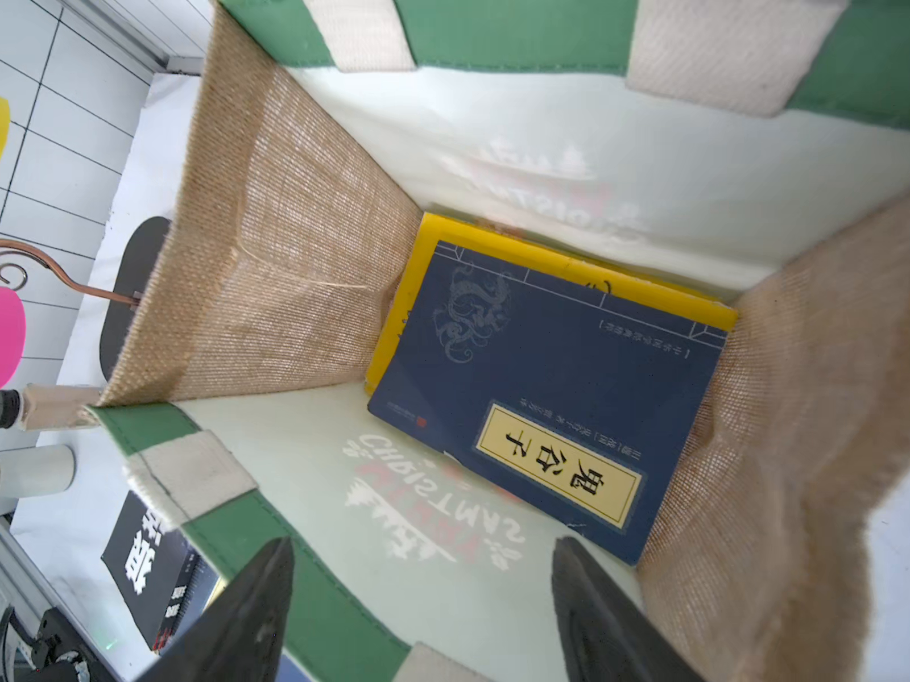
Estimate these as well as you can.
- how far in front of the tool tip is the navy book seen at x=539, y=384, along the approach
Answer in cm.
= 14.9
- What lateral offset do the fingertips have to make up to be aligned with the navy book seen at x=539, y=384? Answer in cm. Positive means left.
= -7.6
